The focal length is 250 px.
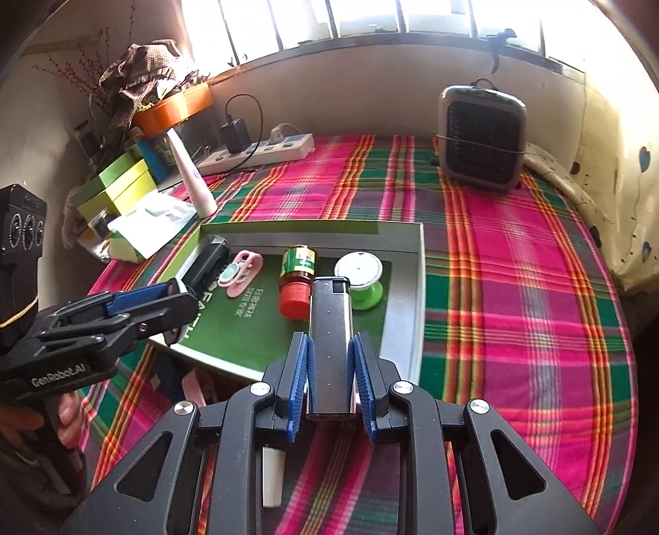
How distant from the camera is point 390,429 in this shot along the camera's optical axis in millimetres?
64

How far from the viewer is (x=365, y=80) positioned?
0.40m

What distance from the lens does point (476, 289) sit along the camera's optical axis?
188 millimetres

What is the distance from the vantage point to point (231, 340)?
19.7 cm

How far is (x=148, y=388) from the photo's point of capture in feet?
0.58

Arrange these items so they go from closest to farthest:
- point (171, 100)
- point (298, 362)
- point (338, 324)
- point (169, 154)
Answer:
point (298, 362) → point (338, 324) → point (171, 100) → point (169, 154)

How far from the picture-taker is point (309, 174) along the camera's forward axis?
36.5 centimetres

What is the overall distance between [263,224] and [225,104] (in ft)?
1.84

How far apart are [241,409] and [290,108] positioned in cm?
62.1

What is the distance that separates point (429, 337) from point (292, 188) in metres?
0.27

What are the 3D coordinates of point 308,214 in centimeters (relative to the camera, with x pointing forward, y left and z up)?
(29.5, 2.3, 7.3)

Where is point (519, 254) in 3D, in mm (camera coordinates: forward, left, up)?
(201, -193, 22)

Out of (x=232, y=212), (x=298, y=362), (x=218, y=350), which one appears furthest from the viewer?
(x=232, y=212)

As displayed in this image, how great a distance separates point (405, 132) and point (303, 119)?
0.783 ft

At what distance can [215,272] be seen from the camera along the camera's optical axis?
0.24 meters

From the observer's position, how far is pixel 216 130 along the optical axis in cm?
60.5

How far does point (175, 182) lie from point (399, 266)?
22.79 inches

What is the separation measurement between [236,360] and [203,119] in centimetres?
68.0

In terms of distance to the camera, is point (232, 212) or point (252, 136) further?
point (252, 136)

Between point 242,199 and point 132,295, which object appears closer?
point 132,295

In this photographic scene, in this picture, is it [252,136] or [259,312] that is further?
[252,136]

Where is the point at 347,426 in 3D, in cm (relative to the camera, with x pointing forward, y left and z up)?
(14.2, -1.3, -9.6)

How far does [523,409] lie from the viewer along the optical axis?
4.57 inches
